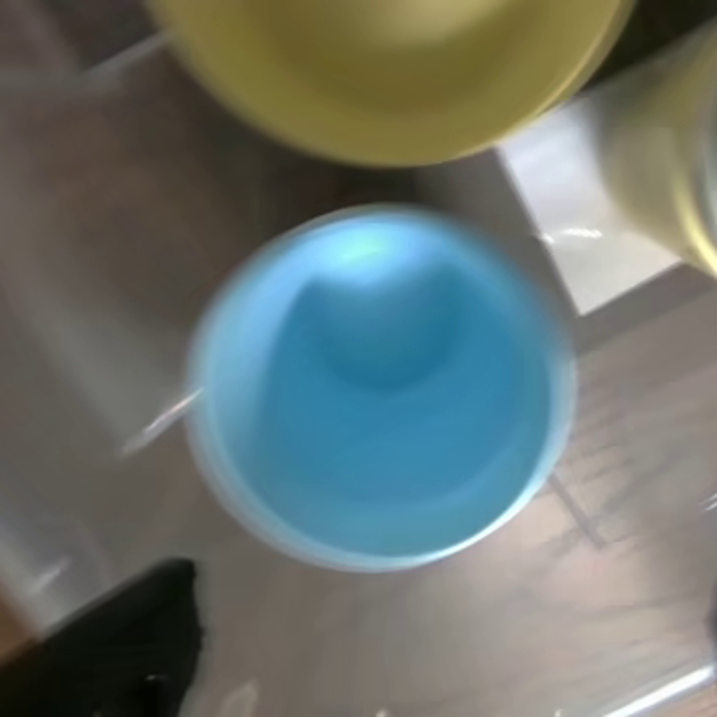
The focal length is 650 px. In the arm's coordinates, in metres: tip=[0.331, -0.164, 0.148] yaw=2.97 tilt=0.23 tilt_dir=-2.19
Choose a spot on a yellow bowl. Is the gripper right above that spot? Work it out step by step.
Yellow bowl: at (391, 82)
Spot straight below the gripper: (403, 357)
Gap right in the image ≈ -0.003 m
Gap up in the image ≈ 0.090 m
Image right, in the arm's axes = (cos(yaw), sin(yaw)) = (cos(2.97), sin(2.97)) = (-0.985, 0.171)
Image up, in the arm's axes = (-sin(yaw), cos(yaw)) = (-0.171, -0.985)
Move = gap right * image right + gap up * image up = -0.003 * (-0.985, 0.171) + 0.090 * (-0.171, -0.985) = (-0.012, -0.089) m
Target = tip + move = (0.331, -0.164) + (-0.012, -0.089) = (0.319, -0.253) m
Distance to move = sqrt((-0.012)^2 + (-0.089)^2) = 0.090 m
Lined up (within 0.02 m)? 0.090 >= 0.02, so no
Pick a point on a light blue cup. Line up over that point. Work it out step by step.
Light blue cup: at (383, 365)
Spot straight below the gripper: (403, 357)
Gap right in the image ≈ -0.007 m
Gap up in the image ≈ -0.003 m
Image right, in the arm's axes = (cos(yaw), sin(yaw)) = (cos(2.97), sin(2.97)) = (-0.985, 0.171)
Image up, in the arm's axes = (-sin(yaw), cos(yaw)) = (-0.171, -0.985)
Move = gap right * image right + gap up * image up = -0.007 * (-0.985, 0.171) + (-0.003) * (-0.171, -0.985) = (0.007, 0.002) m
Target = tip + move = (0.331, -0.164) + (0.007, 0.002) = (0.338, -0.162) m
Distance to move = sqrt(0.007^2 + 0.002^2) = 0.007 m
Already lined up (within 0.02 m)? 0.007 < 0.02, so yes
